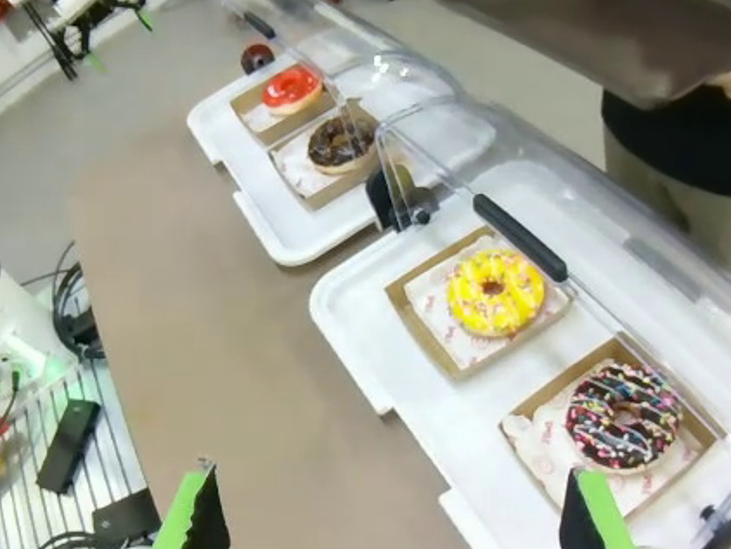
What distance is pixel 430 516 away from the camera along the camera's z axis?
0.502 m

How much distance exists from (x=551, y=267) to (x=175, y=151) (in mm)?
749

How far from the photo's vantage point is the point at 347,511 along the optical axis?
20.73 inches

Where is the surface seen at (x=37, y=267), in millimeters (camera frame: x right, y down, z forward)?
(-1376, -43, 2394)

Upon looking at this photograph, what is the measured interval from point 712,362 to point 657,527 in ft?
0.502

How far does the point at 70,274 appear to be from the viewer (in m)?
1.041

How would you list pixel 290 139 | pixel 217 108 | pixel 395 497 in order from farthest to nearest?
1. pixel 217 108
2. pixel 290 139
3. pixel 395 497

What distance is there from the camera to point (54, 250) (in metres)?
2.426

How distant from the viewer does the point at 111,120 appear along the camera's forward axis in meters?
2.991

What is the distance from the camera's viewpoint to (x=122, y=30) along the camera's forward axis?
3.825m

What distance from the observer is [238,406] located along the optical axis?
2.070 ft

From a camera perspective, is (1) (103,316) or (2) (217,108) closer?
(1) (103,316)

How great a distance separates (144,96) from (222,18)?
2.379 feet

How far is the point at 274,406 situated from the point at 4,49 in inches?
156.33

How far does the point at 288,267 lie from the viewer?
2.398 feet

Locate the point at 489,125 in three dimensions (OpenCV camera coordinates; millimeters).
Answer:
(106, -128, 523)

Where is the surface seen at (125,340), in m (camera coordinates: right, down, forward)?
(-0.299, 0.080, 0.741)

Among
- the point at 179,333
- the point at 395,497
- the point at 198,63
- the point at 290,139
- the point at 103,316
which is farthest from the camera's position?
the point at 198,63

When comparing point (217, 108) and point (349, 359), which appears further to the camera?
point (217, 108)

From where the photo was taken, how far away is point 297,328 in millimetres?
671

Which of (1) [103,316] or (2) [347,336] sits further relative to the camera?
(1) [103,316]

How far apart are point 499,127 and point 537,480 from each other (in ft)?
0.989

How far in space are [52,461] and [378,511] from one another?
1.857 feet
